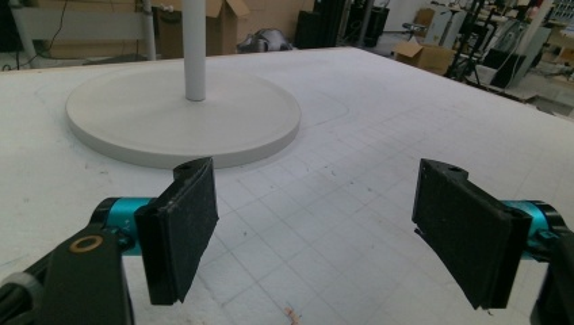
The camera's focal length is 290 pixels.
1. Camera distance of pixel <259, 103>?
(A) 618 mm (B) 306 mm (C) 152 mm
B
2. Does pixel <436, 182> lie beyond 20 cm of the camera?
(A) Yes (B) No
B
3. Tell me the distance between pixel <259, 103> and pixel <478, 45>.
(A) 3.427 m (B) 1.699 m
A
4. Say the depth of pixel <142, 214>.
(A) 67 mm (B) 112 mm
A
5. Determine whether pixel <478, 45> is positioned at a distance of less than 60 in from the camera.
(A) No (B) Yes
A
